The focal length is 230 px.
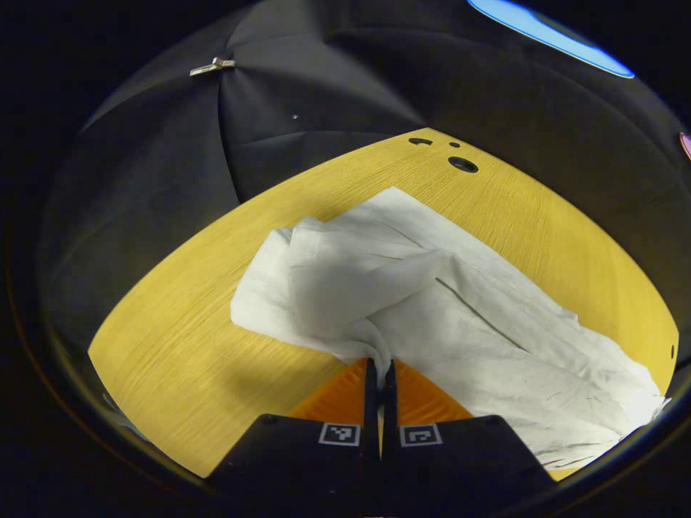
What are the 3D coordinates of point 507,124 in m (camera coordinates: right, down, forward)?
(0.299, -0.307, 0.289)

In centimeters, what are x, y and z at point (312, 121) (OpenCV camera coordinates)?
(-8.8, -34.8, 43.2)

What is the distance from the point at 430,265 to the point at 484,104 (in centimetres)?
41.6

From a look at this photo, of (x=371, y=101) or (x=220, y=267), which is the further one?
(x=371, y=101)

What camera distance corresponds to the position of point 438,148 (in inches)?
14.26

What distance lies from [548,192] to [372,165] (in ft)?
1.18

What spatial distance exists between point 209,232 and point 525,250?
0.35 metres

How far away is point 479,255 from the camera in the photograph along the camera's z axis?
19.7 centimetres

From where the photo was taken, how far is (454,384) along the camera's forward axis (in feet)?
0.40

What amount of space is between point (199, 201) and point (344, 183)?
419 mm

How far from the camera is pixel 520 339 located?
0.448ft

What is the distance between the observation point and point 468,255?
0.20m

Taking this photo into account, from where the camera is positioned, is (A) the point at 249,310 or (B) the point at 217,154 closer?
(A) the point at 249,310

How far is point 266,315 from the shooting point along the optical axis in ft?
0.51

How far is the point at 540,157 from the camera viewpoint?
28.7cm

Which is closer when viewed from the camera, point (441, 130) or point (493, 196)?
point (493, 196)

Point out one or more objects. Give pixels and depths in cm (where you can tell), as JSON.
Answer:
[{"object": "wrinkled white trousers", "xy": [455, 324], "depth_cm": 15.3}, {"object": "wood-grain table", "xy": [196, 360]}]

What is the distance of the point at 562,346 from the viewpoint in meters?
0.12
